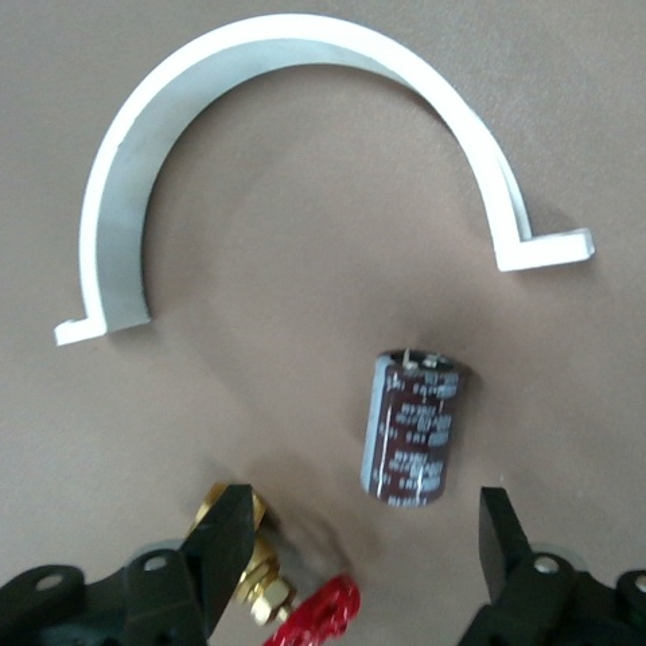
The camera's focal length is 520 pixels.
Only counting the approach direction, the red handwheel is forward of the fingertip plane by 1.2 centimetres.
Only counting the approach direction, the white curved clip is forward of the fingertip plane by 1.9 centimetres.
The up/down move of the end effector in its own frame that lines it up with the capacitor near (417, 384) is 4.5 centimetres up.
To be aimed dead at the red handwheel, I should move in my camera view down.
In the eye-in-hand camera, the up/down gap between the gripper's aim and the white curved clip is 15.0 centimetres up.
Relative to the gripper, the red handwheel is on the left.
